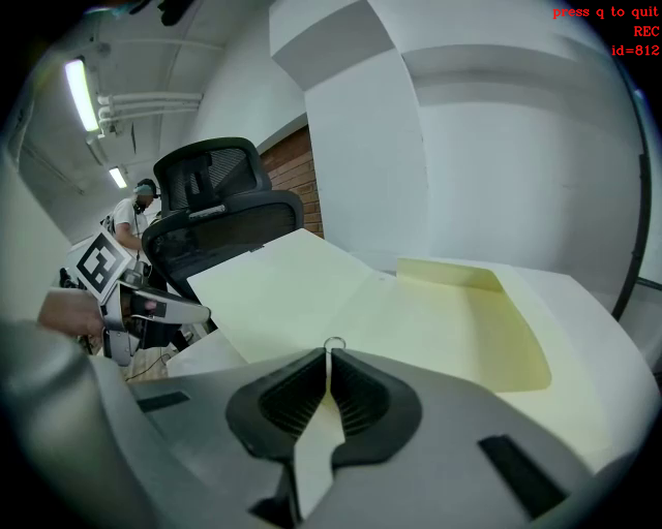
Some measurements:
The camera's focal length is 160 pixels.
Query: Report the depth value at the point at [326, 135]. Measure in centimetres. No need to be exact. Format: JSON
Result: {"result_cm": 48}
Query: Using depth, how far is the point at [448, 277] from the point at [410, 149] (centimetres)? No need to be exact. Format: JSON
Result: {"result_cm": 37}
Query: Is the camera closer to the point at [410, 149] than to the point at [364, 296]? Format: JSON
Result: {"result": false}
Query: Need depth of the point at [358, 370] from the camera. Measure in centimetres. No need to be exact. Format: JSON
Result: {"result_cm": 7}
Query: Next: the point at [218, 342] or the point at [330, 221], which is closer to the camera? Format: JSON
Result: {"result": "point at [218, 342]"}
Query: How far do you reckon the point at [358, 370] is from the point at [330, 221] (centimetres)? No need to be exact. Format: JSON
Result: {"result_cm": 59}
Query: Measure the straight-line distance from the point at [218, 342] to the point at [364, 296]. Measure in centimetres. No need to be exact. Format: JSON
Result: {"result_cm": 26}
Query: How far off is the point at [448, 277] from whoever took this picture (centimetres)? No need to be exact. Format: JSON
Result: {"result_cm": 26}
